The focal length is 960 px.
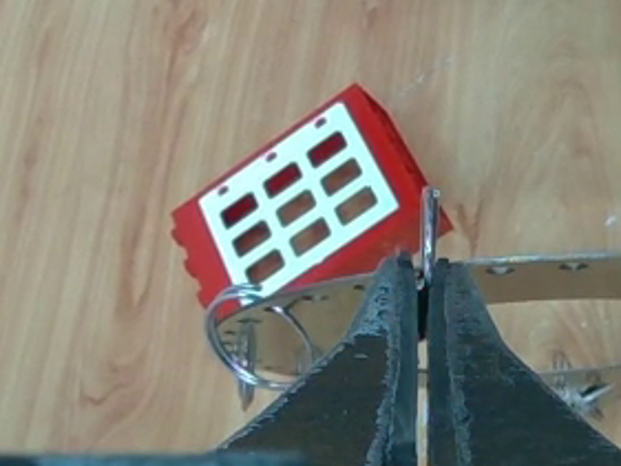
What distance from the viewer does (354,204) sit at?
36.6cm

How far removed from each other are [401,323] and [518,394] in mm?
24

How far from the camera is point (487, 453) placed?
0.08 m

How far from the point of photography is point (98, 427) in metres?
0.44

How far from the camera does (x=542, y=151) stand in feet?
1.21

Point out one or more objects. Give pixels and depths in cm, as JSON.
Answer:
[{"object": "red rectangular block", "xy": [303, 208], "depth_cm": 37.6}]

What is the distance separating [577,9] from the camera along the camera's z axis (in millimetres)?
379

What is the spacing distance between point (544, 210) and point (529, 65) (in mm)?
64

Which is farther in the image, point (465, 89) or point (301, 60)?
point (301, 60)

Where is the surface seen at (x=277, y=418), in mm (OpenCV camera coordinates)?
(-3, 17, 90)

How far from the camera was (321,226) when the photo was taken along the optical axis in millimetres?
370

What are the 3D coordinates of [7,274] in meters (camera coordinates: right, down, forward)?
(-0.144, 0.019, 0.486)

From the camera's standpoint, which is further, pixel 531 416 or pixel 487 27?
pixel 487 27

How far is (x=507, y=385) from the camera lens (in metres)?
0.10

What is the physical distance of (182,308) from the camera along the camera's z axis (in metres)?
0.43

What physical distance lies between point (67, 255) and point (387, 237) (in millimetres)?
180

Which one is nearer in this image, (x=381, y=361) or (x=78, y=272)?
(x=381, y=361)

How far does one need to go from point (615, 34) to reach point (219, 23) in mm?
195
